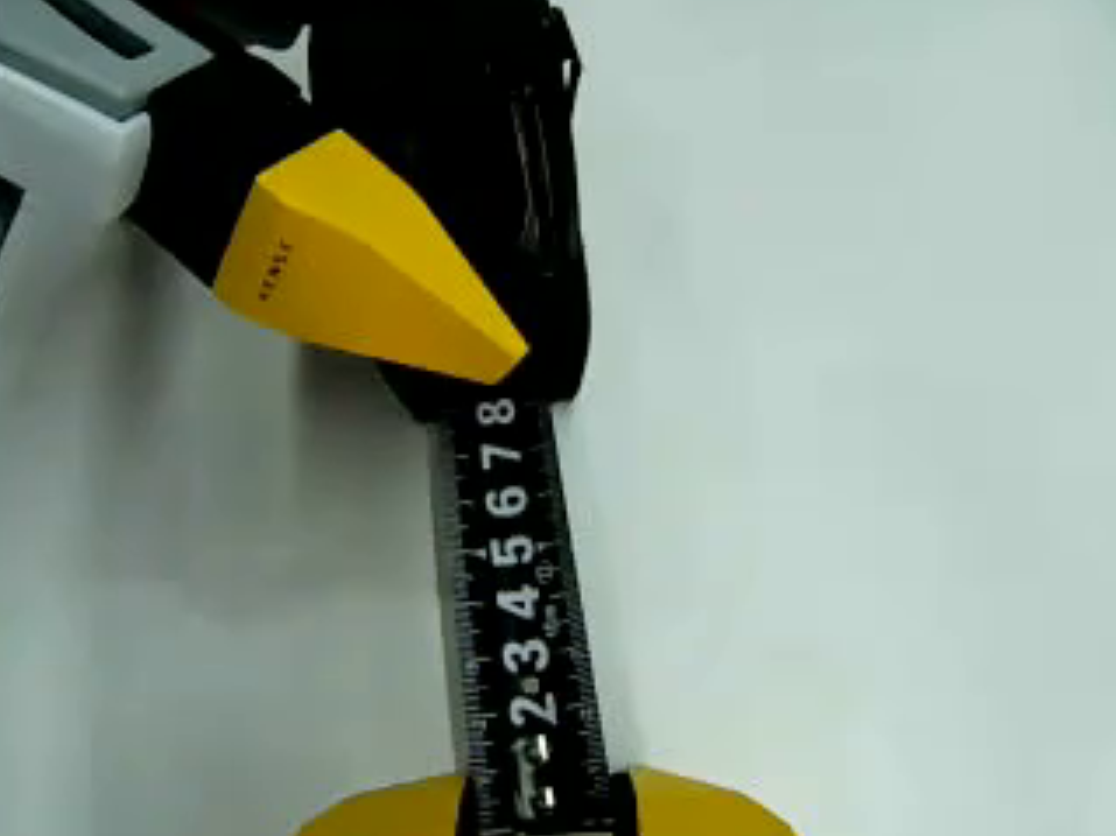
I'd like to know the width of the tape measure at pixel (526, 704).
=> About 0.9 inches.
How far back from the lens is the tape measure at pixel (526, 704)?
=> The camera is 4.3 inches from the tape measure at pixel (526, 704).
